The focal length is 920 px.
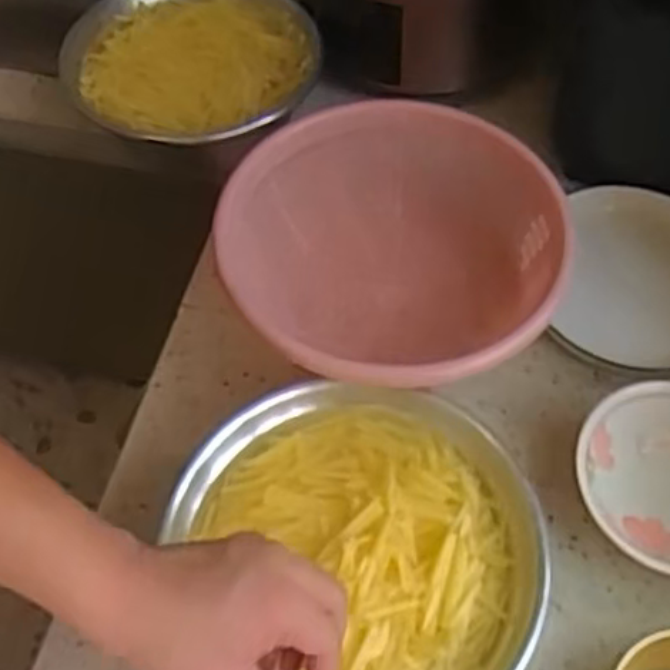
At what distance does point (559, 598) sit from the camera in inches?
27.12

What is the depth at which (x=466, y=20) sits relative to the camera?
34.10 inches

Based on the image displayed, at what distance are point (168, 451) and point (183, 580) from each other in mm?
283

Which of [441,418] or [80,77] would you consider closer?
[441,418]

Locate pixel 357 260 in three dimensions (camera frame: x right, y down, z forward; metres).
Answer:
(0.022, -0.072, 0.852)

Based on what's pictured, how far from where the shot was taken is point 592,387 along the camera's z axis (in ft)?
2.56

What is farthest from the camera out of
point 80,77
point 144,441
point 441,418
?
point 80,77

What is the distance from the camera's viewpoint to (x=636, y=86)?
84.7 cm

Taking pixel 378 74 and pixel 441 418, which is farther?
pixel 378 74

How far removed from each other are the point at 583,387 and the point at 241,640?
409mm

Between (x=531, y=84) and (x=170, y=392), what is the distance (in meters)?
0.47

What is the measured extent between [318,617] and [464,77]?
0.60m

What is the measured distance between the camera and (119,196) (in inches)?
40.37

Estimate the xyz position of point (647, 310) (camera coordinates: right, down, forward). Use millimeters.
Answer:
(320, -27, 917)

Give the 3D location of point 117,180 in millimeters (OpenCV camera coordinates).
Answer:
(-235, -171, 1003)

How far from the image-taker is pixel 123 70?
0.90 m

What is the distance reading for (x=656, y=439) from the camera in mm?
728

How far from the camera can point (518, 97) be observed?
0.92 meters

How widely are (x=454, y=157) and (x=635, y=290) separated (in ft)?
0.81

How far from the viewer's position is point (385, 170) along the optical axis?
0.85 meters

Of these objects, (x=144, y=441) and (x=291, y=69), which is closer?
(x=144, y=441)

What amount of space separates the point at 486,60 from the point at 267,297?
0.33 metres

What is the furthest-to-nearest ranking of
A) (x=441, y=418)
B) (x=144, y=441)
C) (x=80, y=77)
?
1. (x=80, y=77)
2. (x=144, y=441)
3. (x=441, y=418)
